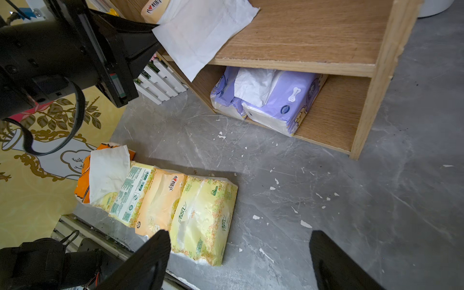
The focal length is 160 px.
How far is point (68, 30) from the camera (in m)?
0.14
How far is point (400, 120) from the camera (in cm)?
24.3
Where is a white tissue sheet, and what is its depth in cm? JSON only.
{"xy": [110, 161], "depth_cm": 39.9}
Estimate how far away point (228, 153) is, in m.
0.35
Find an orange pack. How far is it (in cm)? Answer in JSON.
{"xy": [81, 191], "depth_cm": 41.0}
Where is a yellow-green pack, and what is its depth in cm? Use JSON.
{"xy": [199, 233], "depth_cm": 25.5}
